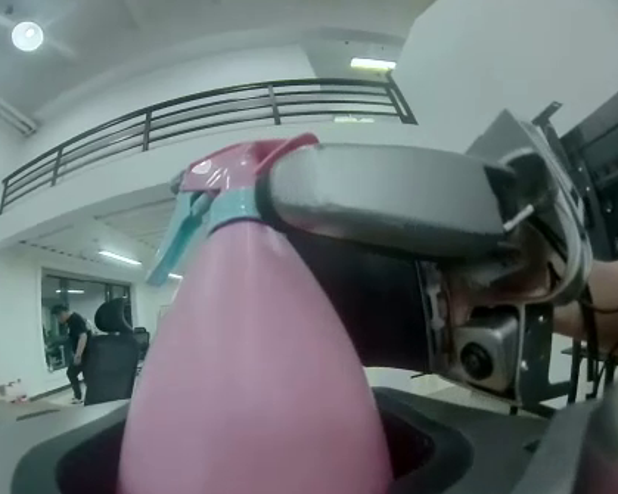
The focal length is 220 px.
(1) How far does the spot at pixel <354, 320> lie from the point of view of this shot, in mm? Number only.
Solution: 113
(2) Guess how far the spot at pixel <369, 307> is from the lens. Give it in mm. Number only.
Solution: 114
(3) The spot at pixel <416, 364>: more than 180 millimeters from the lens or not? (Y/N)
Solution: N
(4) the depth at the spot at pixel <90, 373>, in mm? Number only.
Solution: 686
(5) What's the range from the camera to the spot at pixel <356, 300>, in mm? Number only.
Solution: 114
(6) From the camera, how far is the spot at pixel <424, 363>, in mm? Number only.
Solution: 102
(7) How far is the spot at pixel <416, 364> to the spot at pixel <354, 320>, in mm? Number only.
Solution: 40
